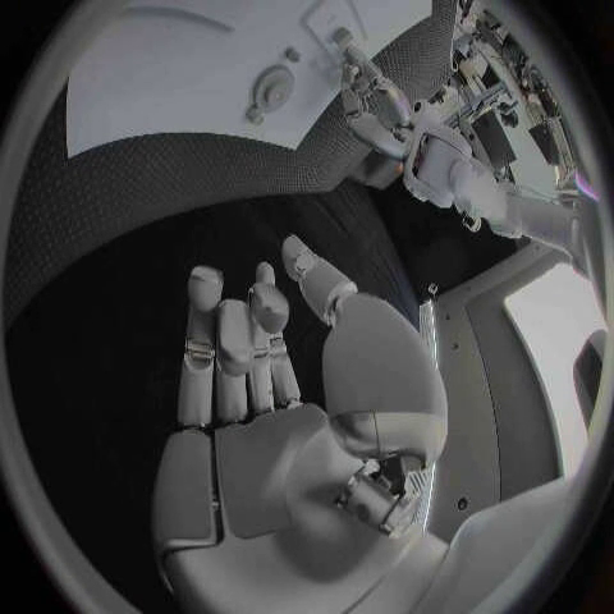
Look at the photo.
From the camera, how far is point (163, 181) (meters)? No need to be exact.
0.17
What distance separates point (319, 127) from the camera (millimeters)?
313
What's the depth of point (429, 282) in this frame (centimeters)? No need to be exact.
266
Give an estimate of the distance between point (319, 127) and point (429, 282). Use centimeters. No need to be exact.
329
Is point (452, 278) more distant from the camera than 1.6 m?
Yep
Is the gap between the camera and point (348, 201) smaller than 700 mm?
Nope
